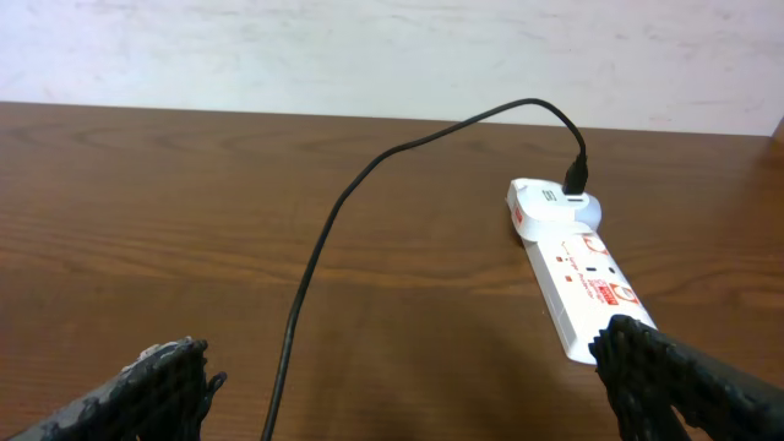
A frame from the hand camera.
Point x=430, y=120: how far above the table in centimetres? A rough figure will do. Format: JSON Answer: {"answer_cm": 0}
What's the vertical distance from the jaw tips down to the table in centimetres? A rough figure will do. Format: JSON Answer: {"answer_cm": 16}
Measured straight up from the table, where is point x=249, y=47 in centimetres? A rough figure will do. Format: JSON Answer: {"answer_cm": 9}
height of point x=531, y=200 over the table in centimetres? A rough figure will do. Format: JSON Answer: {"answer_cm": 6}
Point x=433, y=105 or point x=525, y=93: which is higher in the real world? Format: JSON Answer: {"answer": "point x=525, y=93"}
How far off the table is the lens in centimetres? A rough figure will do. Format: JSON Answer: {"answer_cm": 24}
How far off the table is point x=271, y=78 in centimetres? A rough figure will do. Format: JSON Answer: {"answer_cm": 5}
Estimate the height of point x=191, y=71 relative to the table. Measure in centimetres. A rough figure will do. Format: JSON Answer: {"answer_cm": 6}
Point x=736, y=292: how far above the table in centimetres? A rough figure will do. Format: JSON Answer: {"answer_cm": 0}
